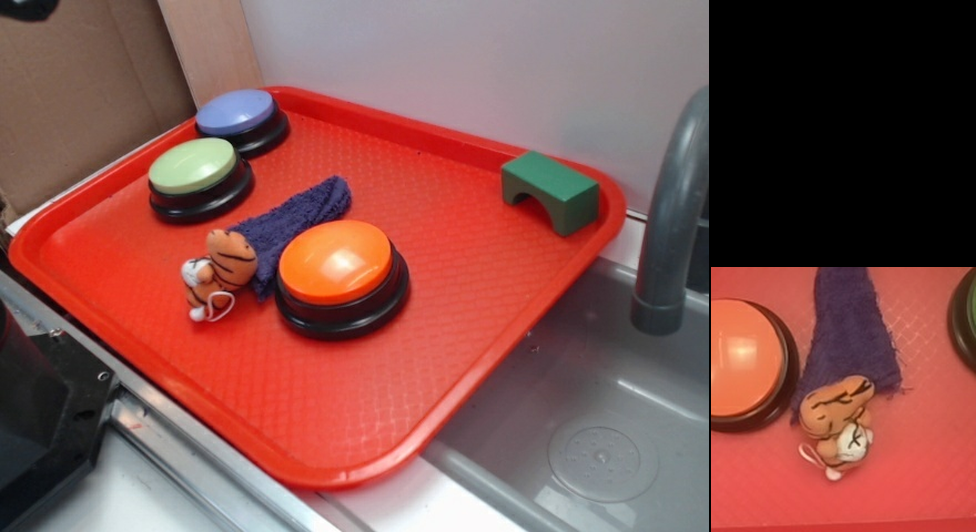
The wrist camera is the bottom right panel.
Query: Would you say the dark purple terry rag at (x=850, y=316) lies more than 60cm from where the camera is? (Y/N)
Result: N
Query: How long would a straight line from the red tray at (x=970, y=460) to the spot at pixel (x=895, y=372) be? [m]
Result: Approximately 0.078m.
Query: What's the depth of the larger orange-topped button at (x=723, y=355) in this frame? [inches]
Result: That's 10.4in.
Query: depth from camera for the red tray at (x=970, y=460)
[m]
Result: Around 0.289m.
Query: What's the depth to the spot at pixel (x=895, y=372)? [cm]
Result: About 28.7cm.
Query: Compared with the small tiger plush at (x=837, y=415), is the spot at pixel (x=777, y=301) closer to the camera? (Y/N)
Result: N
